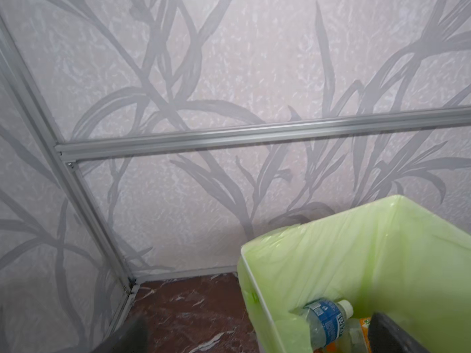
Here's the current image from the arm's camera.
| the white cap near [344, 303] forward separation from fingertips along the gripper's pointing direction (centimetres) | 23.7 |
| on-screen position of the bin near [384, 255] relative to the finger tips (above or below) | above |
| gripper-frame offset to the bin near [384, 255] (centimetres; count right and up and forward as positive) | 24.0, -19.3, 27.0 |
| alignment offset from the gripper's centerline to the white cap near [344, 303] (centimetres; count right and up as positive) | 16.6, -27.2 |
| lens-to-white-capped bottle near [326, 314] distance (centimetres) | 39.7 |
